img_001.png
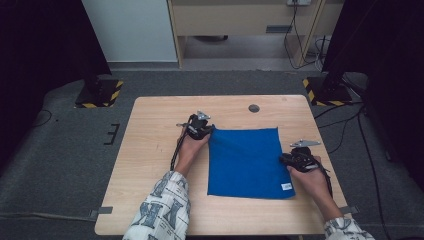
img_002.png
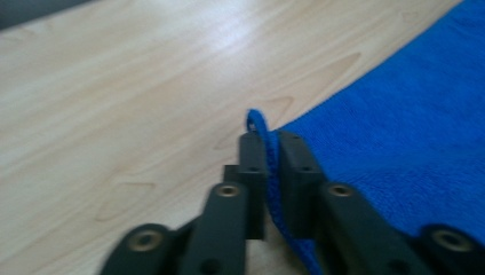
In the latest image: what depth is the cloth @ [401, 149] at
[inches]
5.2
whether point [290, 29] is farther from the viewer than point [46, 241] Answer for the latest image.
yes
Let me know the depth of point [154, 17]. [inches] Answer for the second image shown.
8.1
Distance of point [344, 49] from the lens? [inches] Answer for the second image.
7.5
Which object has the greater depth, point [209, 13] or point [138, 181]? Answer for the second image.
point [209, 13]
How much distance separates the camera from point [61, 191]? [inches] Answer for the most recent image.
5.1
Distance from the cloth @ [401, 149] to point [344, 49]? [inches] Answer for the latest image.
3.7
